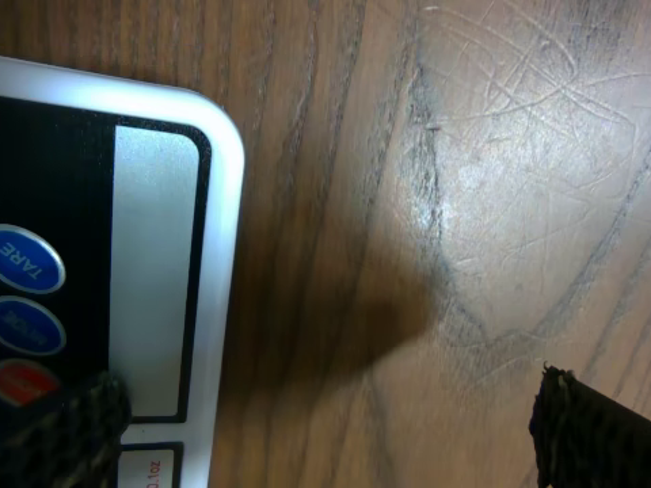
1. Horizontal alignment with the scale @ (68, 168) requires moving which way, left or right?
Left
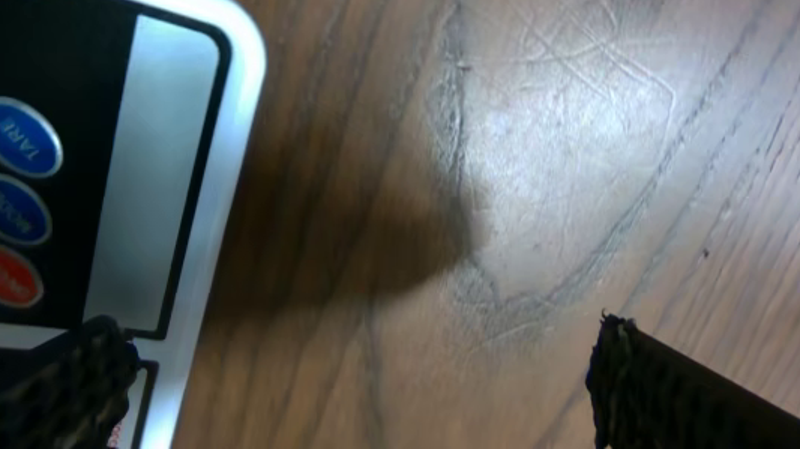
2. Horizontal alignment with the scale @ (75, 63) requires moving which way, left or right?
Left
